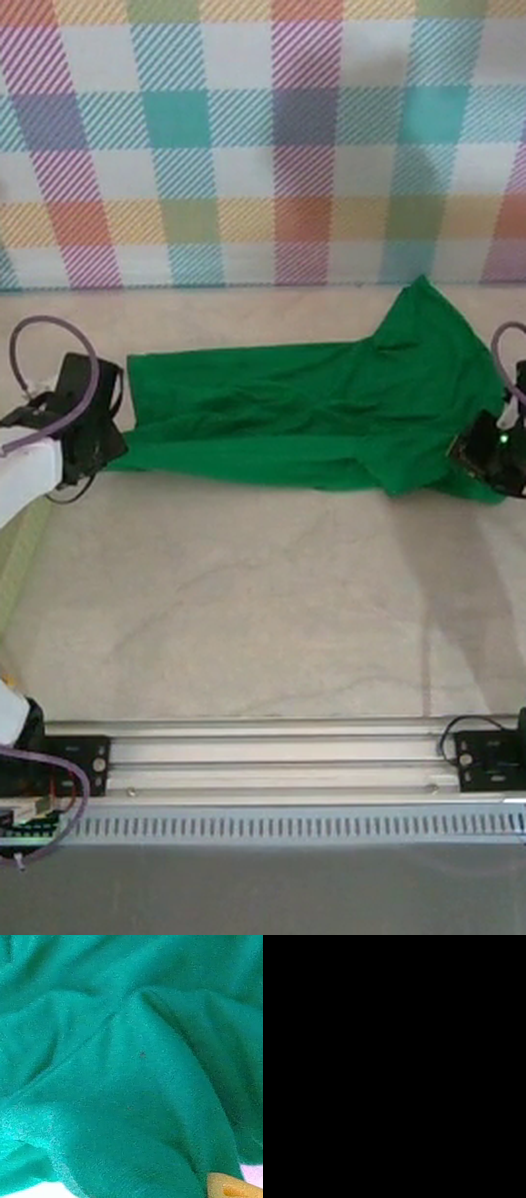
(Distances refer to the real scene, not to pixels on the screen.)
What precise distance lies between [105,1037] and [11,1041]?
0.085 meters

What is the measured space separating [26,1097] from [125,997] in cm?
8.6

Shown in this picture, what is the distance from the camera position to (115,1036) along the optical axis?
0.187 meters

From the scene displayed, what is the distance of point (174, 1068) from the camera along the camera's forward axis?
14.8 cm

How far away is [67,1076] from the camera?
0.672 ft

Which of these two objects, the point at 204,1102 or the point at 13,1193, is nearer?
the point at 204,1102

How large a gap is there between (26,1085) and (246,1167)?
0.141m

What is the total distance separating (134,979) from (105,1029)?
0.031 m

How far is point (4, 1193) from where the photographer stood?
0.948 ft

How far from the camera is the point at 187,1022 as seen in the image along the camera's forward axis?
16.1 centimetres

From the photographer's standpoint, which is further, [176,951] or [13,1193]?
[13,1193]

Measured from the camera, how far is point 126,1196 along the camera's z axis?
0.078 m

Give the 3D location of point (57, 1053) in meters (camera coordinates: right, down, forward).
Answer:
(-0.043, -0.008, 0.225)

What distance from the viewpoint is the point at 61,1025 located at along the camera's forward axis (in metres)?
0.220

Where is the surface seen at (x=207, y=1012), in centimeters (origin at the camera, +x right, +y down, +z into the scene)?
(3.5, -2.4, 15.8)

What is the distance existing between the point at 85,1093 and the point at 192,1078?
6.9cm

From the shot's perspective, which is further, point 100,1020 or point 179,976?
point 100,1020

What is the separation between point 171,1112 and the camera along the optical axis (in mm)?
135

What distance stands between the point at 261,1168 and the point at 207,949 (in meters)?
0.107

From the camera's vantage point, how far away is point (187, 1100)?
0.134m

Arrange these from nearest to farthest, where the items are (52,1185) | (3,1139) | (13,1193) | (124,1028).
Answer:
(124,1028), (3,1139), (52,1185), (13,1193)

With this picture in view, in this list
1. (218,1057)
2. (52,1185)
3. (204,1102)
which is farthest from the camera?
(52,1185)

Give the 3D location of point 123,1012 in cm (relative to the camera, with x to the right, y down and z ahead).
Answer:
(-0.4, -2.8, 18.5)
